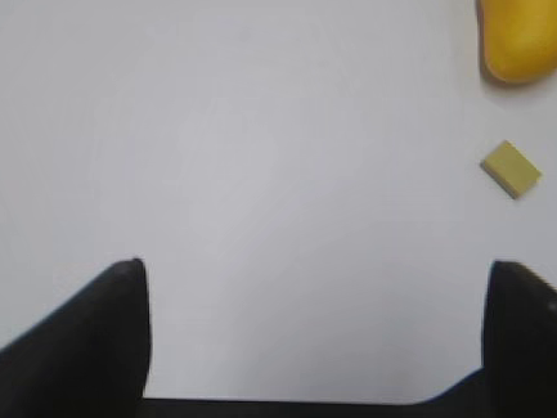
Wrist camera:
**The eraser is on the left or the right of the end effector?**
right

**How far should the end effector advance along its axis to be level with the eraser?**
26.7 centimeters

